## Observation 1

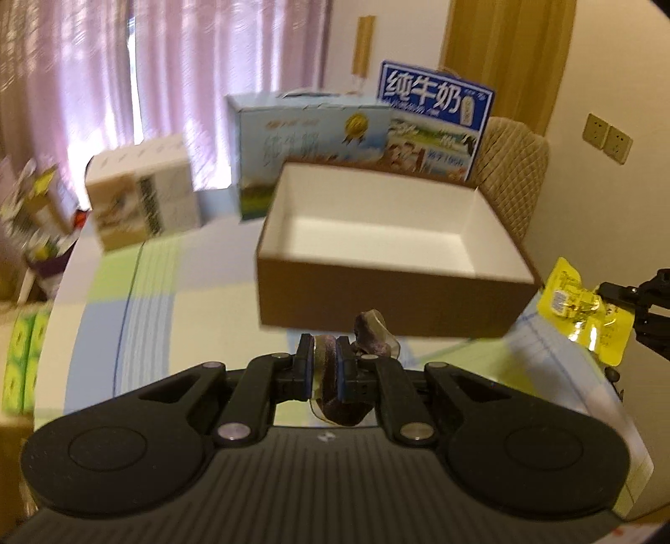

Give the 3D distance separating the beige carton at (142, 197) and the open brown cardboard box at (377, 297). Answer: Around 14.8 inches
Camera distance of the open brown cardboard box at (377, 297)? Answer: Around 13.3 inches
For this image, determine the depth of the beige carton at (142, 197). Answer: Around 16.4 inches
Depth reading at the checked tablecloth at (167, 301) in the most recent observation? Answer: Around 15.4 inches
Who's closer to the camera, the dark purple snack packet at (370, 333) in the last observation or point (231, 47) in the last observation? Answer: The dark purple snack packet at (370, 333) in the last observation
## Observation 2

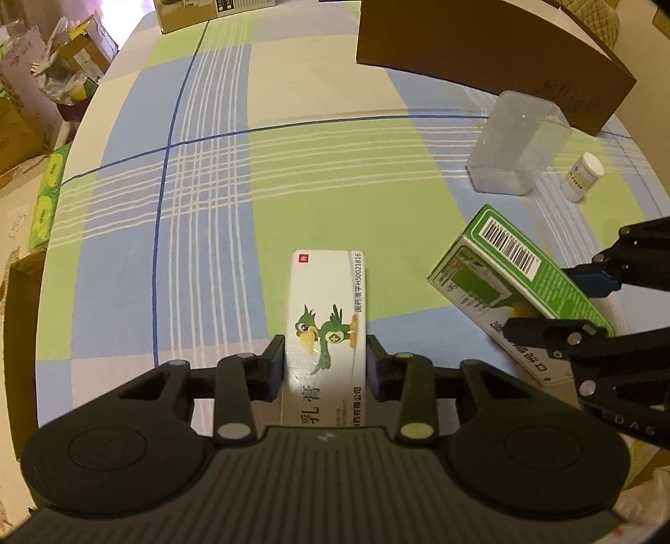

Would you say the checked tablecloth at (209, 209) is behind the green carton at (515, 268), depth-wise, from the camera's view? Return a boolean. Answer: True
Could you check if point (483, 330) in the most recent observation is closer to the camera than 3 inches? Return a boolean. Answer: False
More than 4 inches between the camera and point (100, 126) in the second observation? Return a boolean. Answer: True
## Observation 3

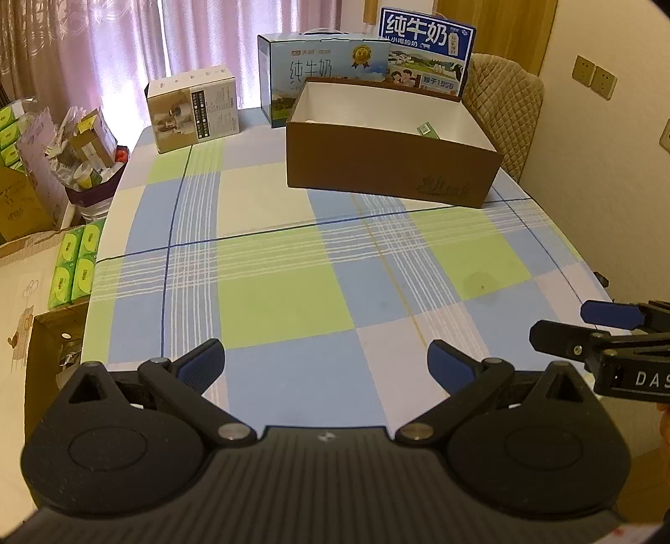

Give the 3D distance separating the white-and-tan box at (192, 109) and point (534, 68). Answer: Around 44.1 inches
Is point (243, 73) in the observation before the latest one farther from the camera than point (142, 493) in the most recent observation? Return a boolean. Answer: True
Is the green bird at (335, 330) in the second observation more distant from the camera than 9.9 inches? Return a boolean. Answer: False
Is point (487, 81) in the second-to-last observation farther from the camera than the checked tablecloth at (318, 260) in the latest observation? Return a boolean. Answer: False
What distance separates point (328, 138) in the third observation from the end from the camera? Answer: Around 19.6 inches
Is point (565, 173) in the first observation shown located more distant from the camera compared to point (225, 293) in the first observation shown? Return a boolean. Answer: True
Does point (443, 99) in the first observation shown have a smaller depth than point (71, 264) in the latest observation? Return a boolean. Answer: True
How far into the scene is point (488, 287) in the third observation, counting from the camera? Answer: Around 15.6 inches
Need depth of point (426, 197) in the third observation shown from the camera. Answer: Around 19.9 inches
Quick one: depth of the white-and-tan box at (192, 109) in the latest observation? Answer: Around 21.0 inches
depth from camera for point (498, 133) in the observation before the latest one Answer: Around 7.1 inches
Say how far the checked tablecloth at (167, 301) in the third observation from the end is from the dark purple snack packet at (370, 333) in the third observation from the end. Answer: Around 13.6 inches
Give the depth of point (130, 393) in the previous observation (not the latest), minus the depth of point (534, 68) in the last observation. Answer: -27.5 inches
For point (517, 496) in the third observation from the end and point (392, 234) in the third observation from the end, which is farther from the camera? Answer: Point (392, 234) in the third observation from the end
